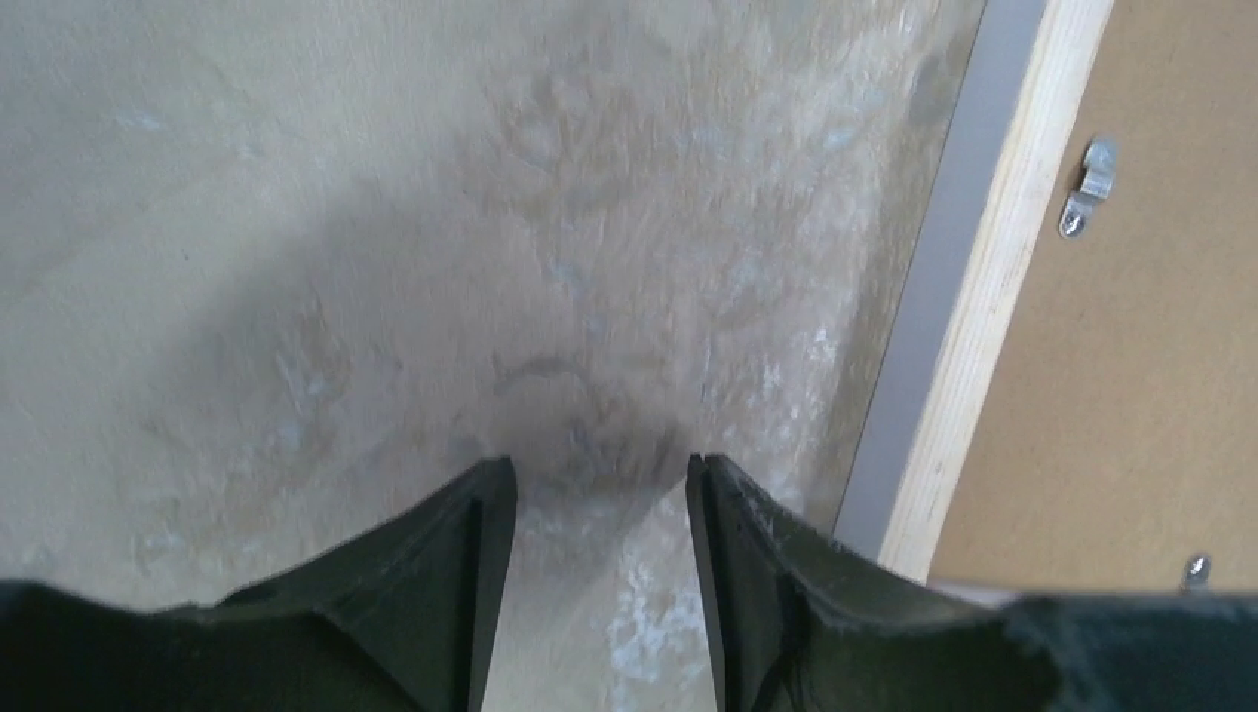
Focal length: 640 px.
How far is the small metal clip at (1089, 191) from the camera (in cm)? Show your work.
True span ≈ 2.5 cm
Edge pixels: (1071, 238), (1111, 139)
Apparent span = sqrt((1111 - 1071)^2 + (238 - 139)^2) = 107 px
Distance from the camera = focal length * true span / apparent span = 640 * 2.5 / 107 = 15.0 cm
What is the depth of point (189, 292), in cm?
13.3
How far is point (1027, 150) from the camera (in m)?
0.13
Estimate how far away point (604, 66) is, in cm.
13.5
